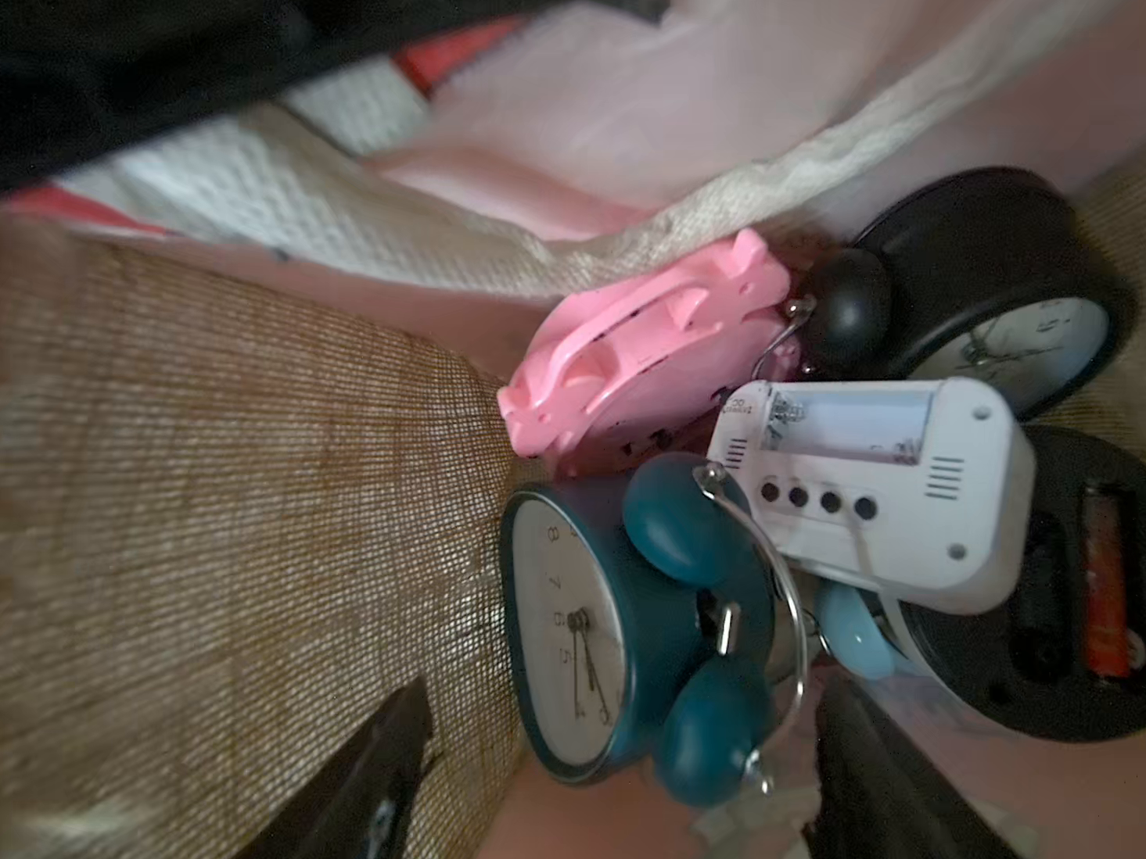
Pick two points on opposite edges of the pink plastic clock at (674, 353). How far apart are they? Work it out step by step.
Real span ≈ 9.2 cm
Endpoints: (504, 418), (779, 314)
Apparent span = √((779 - 504)² + (418 - 314)²) = 294 px
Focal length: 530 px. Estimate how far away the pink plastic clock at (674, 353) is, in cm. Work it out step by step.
Depth = focal length × real span / apparent span = 530 × 9.2 / 294 = 16.6 cm
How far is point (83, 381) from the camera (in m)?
0.087
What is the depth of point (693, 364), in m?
0.175
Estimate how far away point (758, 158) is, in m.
0.130
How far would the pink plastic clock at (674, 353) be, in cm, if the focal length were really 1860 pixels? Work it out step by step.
Depth = focal length × real span / apparent span = 1860 × 9.2 / 294 = 58.2 cm
